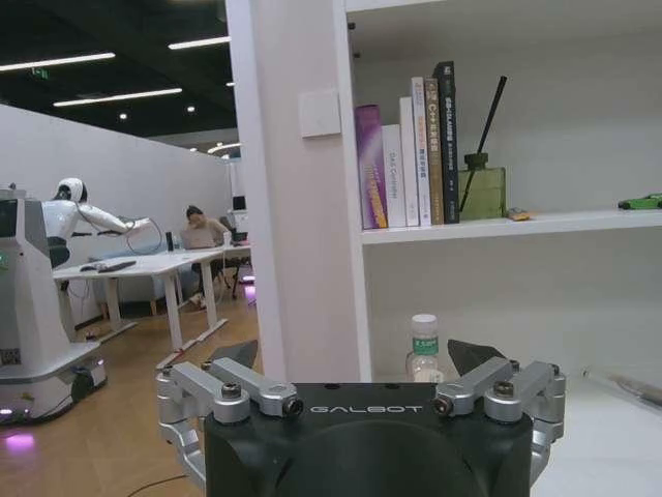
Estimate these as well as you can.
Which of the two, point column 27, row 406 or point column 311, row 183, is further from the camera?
Point column 27, row 406
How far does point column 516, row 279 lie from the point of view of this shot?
0.86 m
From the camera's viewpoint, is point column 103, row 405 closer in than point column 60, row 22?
Yes
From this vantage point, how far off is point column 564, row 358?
0.87 m
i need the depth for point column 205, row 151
6.35 m
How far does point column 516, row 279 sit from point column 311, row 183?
0.48 m
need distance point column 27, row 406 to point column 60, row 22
5.17 m
